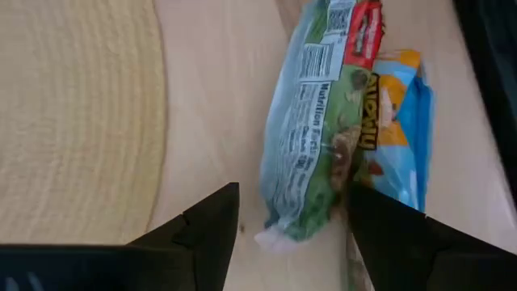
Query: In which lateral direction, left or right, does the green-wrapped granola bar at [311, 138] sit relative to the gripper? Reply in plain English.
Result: To bring the tool in line with the green-wrapped granola bar at [311, 138], nudge it right.
